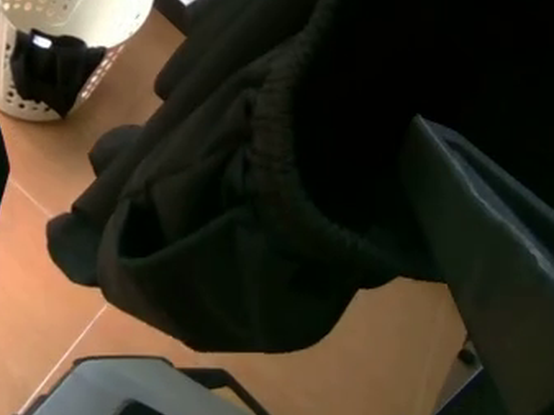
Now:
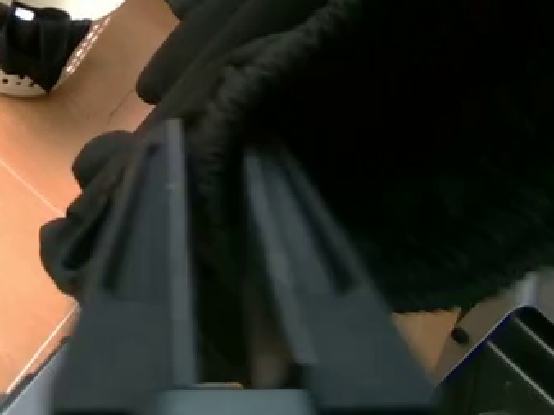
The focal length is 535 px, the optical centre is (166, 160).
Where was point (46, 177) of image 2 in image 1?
[60, 201]
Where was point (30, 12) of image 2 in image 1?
[47, 40]
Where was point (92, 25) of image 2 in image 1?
[107, 52]
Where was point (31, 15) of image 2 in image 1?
[49, 43]
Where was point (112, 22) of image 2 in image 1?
[125, 49]
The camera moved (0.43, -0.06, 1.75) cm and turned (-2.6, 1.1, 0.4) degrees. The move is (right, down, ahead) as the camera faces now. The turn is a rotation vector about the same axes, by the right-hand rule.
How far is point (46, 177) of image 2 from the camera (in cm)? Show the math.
Match in image 1: (60, 201)
Lens distortion: small
With the camera's turn undone = (60, 201) rotated by (2.6, -1.1, -0.4) degrees = (50, 178)
Disparity in x = 50 - 46 = 4 px, too small to triangulate
Depth ≈ 127.5 cm
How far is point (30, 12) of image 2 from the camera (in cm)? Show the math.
Match in image 1: (47, 40)
Lens distortion: small
With the camera's turn undone = (47, 40) rotated by (2.6, -1.1, -0.4) degrees = (34, 15)
Disparity in x = 34 - 30 = 4 px, too small to triangulate
Depth ≈ 103.3 cm
